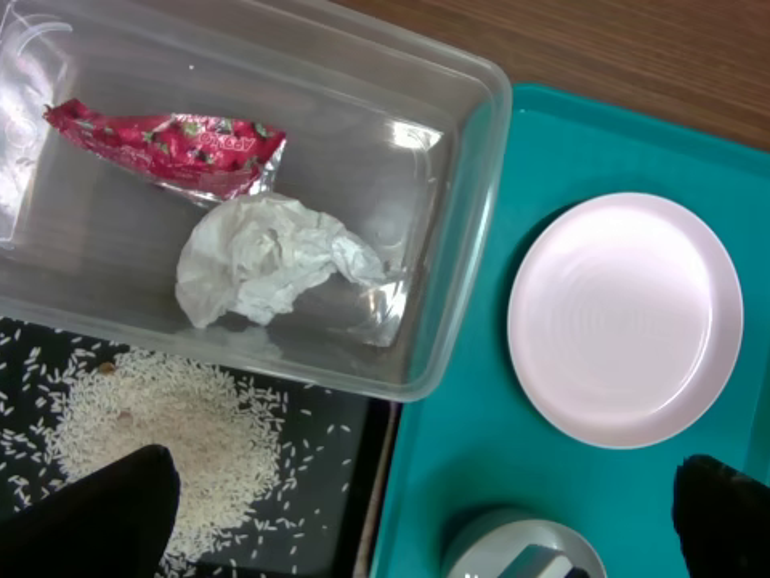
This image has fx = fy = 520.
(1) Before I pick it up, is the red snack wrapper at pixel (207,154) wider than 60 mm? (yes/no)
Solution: No
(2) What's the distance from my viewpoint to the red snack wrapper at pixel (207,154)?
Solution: The camera is 326 mm from the red snack wrapper at pixel (207,154).
